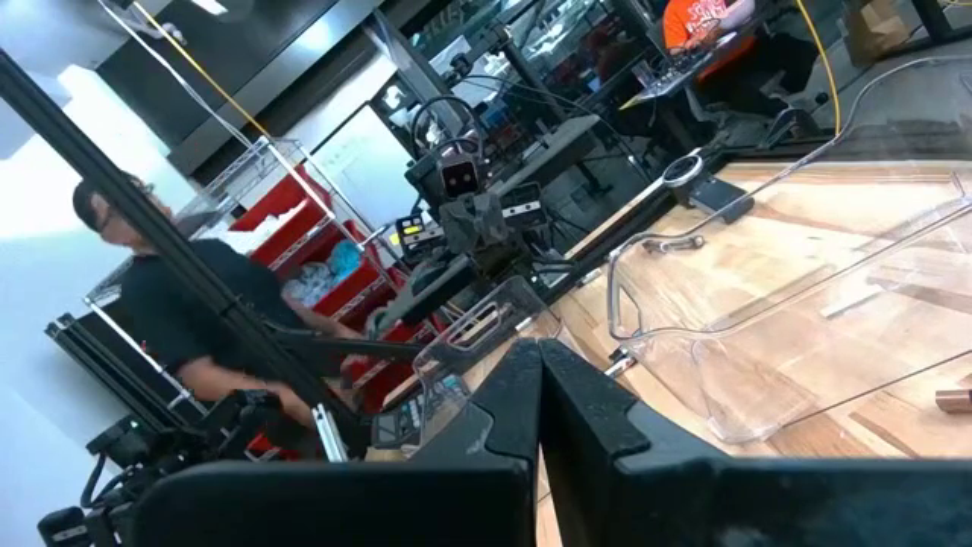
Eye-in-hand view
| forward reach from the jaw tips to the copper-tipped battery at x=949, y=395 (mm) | 119 |
